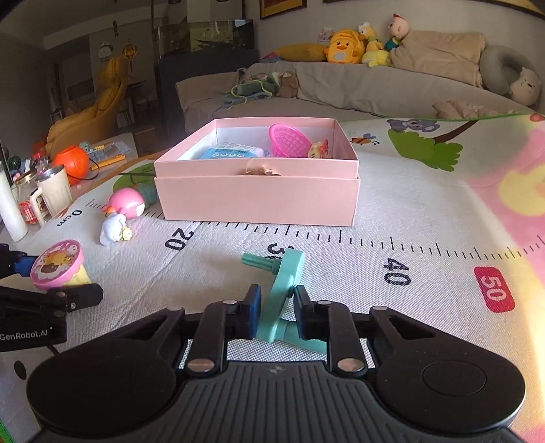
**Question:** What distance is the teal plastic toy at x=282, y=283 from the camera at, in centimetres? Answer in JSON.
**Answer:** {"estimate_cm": 13.9}

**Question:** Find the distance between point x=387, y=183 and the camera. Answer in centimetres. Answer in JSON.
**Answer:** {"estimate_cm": 32.8}

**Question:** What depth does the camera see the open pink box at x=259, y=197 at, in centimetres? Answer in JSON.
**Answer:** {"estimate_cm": 23.3}

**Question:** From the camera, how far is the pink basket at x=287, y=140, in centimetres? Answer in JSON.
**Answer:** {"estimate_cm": 35.6}

